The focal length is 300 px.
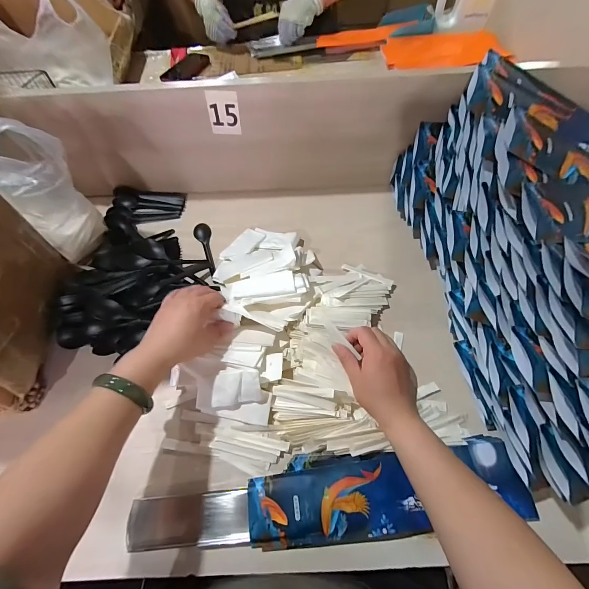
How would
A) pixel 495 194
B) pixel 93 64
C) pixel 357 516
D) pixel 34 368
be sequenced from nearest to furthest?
pixel 357 516 → pixel 495 194 → pixel 34 368 → pixel 93 64

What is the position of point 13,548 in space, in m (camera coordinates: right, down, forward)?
(-0.206, 0.185, 0.222)

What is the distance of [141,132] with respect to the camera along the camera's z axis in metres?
0.52

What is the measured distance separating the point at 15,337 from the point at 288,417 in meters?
0.38

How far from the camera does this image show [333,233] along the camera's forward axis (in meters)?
0.58

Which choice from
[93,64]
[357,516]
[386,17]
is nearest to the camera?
[357,516]

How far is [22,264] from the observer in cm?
43.3

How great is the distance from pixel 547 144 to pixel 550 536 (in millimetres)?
467

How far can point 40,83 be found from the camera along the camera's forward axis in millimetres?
589

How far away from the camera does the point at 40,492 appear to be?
0.24 meters

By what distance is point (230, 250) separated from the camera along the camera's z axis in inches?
21.76

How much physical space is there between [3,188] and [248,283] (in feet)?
1.23

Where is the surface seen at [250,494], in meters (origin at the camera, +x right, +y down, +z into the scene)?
(-0.053, 0.241, 0.366)

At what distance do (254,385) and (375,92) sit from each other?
0.51 metres

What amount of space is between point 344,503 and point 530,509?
0.21 metres

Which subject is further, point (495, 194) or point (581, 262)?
point (495, 194)

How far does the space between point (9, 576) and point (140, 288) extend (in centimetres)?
34.3

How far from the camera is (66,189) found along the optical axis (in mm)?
485

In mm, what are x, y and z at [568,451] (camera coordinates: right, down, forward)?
(270, 155, 300)

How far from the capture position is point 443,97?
1.563 ft

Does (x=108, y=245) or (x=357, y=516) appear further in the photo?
(x=108, y=245)

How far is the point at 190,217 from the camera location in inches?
23.92
